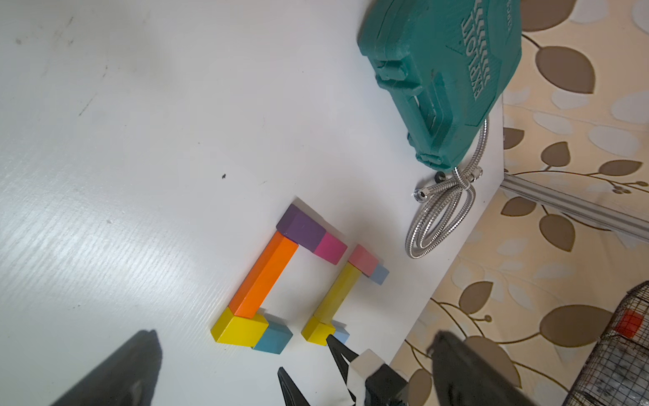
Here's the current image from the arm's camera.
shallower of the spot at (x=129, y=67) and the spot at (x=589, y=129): The spot at (x=129, y=67).
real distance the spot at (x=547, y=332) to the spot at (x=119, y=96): 95.0 centimetres.
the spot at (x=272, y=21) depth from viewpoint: 19.6 centimetres.
